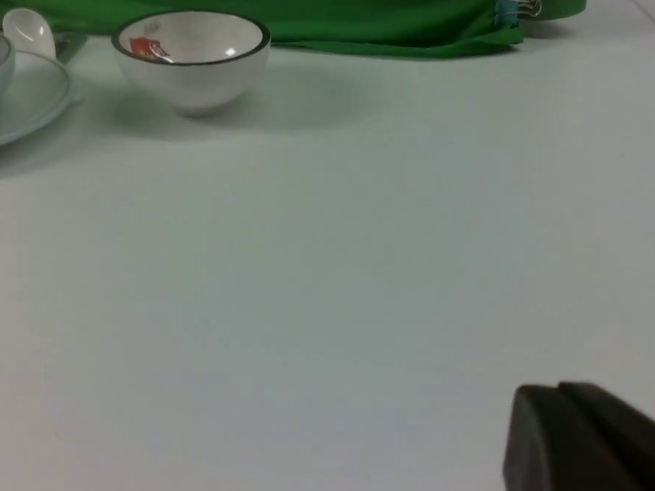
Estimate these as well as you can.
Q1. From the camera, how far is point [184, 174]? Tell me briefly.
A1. Point [184, 174] has a depth from the camera of 419 millimetres.

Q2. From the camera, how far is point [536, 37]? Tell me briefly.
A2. Point [536, 37] has a depth from the camera of 631 millimetres.

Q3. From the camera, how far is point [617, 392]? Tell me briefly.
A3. Point [617, 392] has a depth from the camera of 288 millimetres.

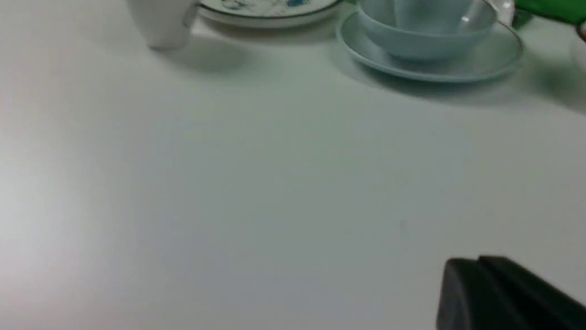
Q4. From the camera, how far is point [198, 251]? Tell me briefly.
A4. Point [198, 251] has a depth from the camera of 293 millimetres.

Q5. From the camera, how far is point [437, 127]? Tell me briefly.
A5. Point [437, 127] has a depth from the camera of 406 millimetres.

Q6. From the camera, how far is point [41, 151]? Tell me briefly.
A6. Point [41, 151] has a depth from the camera of 358 millimetres.

